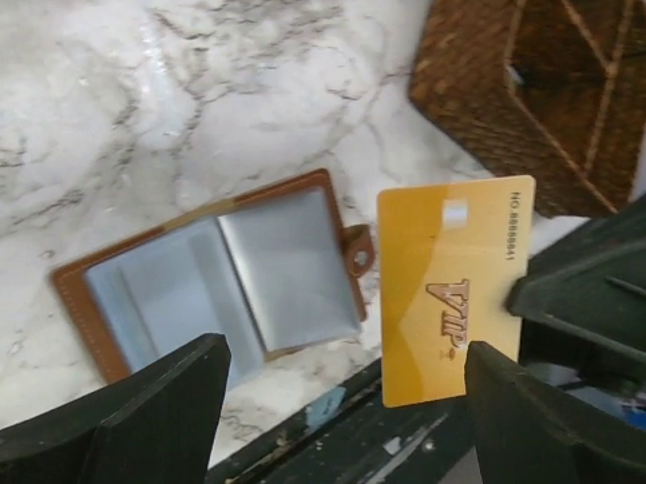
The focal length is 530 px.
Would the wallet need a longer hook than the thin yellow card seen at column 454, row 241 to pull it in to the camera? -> yes
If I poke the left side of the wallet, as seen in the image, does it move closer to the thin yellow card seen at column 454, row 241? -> yes
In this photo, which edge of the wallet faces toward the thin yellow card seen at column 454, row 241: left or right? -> right
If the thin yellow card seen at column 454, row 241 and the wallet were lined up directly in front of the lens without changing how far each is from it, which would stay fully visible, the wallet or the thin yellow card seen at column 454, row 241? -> the thin yellow card
